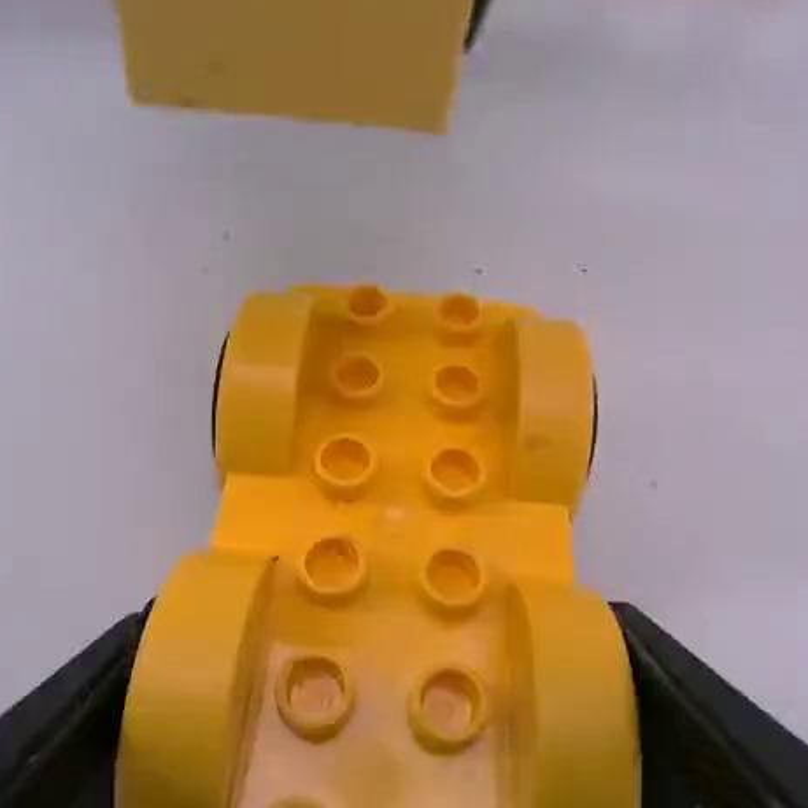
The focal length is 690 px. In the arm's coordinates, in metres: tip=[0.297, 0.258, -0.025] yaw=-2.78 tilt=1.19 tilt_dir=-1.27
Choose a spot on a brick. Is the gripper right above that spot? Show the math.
Brick: at (288, 48)
Spot straight below the gripper: (384, 647)
Offset right in the picture ≈ -0.017 m
Offset up in the picture ≈ 0.029 m
Picture right, in the arm's axes = (cos(yaw), sin(yaw)) = (cos(-2.78), sin(-2.78)) = (-0.935, -0.354)
Picture up, in the arm's axes = (-sin(yaw), cos(yaw)) = (0.354, -0.935)
Move = offset right · picture right + offset up · picture up = -0.017 · (-0.935, -0.354) + 0.029 · (0.354, -0.935) = (0.026, -0.021) m
Target = tip + move = (0.297, 0.258) + (0.026, -0.021) = (0.323, 0.237) m
Distance to move = √(0.026² + (-0.021)²) = 0.033 m
Lined up (within 0.02 m)? 0.033 ≥ 0.02, so no
